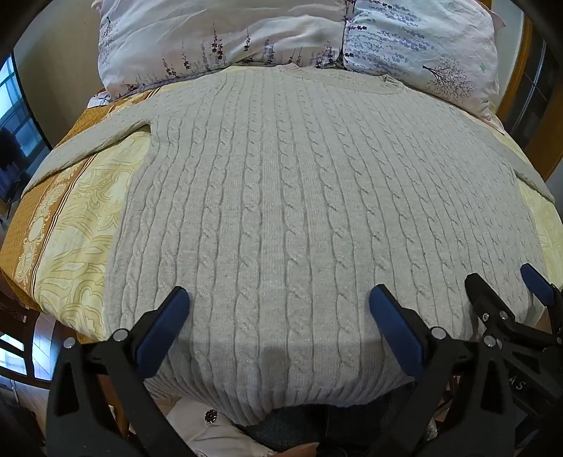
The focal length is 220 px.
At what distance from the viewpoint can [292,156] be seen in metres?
0.165

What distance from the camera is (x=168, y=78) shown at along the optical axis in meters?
0.304

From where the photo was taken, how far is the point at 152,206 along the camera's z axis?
0.140m

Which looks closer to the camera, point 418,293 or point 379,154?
point 418,293

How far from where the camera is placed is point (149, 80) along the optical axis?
29.3cm

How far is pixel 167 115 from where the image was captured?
0.207 metres

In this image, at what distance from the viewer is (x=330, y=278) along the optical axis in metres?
0.114

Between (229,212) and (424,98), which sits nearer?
(229,212)

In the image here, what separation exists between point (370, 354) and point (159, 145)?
242 mm

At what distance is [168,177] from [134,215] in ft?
0.136

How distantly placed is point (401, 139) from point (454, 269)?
144 millimetres

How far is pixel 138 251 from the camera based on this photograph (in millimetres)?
122

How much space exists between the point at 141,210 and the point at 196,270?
0.071 meters

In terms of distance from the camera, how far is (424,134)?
0.199 m

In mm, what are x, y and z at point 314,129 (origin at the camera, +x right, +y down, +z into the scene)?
(32, -94, 187)

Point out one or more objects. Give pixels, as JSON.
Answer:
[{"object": "yellow patterned bedspread", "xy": [81, 225]}, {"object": "floral pillows", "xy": [225, 39]}]

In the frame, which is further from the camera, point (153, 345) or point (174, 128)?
point (174, 128)

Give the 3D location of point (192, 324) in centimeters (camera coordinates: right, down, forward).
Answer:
(-4.7, 5.1, 10.2)
